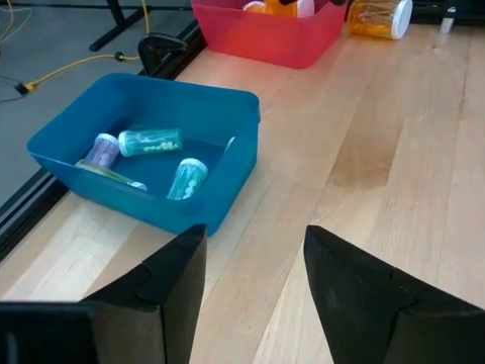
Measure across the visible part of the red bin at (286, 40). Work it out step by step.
Real size ≈ 18.9 cm
Edge pixels: (203, 34), (340, 34)
Size in pixels = 340 - 203 = 137 px
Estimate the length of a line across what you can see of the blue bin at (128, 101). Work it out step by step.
Real size ≈ 20.2 cm
Edge pixels: (34, 136), (252, 168)
Size in pixels = sqrt((252 - 34)^2 + (168 - 136)^2) = 220 px
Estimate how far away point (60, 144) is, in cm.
31.8
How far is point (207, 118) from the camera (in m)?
0.329
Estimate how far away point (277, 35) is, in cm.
40.1
